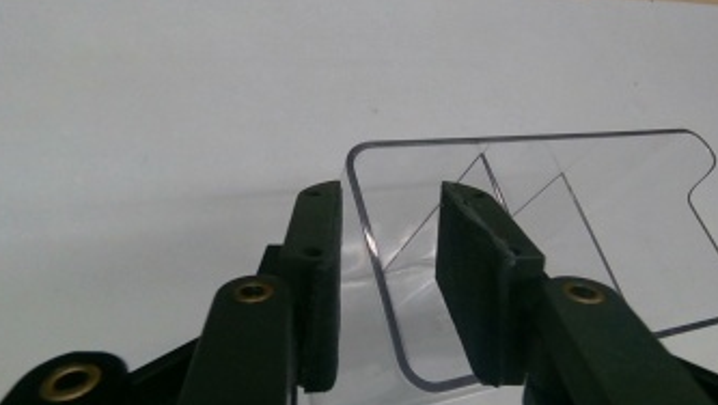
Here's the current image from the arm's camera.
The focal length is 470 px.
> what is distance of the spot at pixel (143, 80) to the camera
~23.4 cm
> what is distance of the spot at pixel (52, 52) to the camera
~22.8 cm
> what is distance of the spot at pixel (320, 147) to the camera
~24.1 cm
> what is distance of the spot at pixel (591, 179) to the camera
~16.9 cm
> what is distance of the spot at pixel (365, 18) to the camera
~29.8 cm
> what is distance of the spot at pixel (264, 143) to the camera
~23.4 cm
